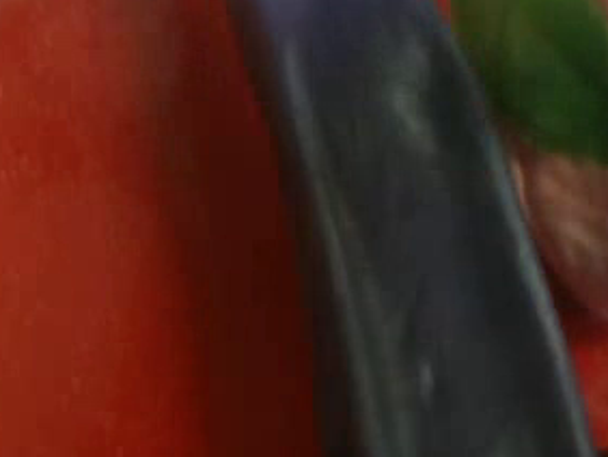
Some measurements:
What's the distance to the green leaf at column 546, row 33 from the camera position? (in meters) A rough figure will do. 0.22 meters or so.
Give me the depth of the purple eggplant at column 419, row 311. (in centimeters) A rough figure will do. It's about 17 centimeters away.
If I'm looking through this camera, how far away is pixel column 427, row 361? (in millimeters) Around 169 millimeters.
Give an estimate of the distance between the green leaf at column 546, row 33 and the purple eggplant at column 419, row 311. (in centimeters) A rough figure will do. 7 centimeters or so.
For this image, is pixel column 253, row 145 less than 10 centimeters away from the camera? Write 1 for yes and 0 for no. 0
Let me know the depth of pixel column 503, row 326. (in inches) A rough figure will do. Estimated at 7 inches.
